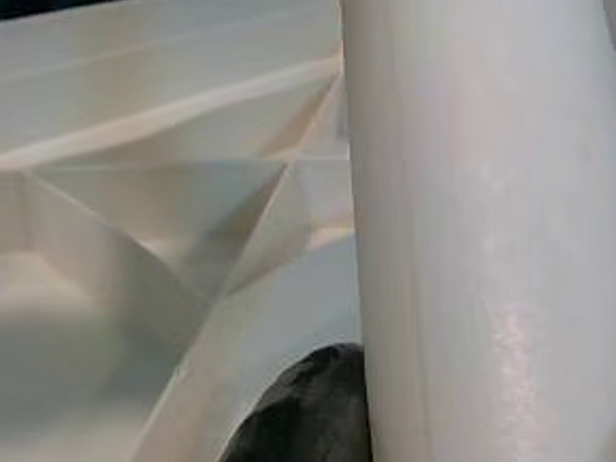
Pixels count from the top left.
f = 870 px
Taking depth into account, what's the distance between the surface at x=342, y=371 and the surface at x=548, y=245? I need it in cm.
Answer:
about 2.4 centimeters
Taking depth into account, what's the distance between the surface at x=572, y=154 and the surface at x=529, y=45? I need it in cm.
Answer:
about 1.4 centimeters
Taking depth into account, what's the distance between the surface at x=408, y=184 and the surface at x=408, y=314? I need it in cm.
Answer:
about 1.5 centimeters
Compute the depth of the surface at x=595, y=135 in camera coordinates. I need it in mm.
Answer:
about 91 millimeters
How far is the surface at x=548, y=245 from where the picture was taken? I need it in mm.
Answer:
about 83 millimeters
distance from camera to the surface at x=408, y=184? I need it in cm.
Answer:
about 9.1 centimeters
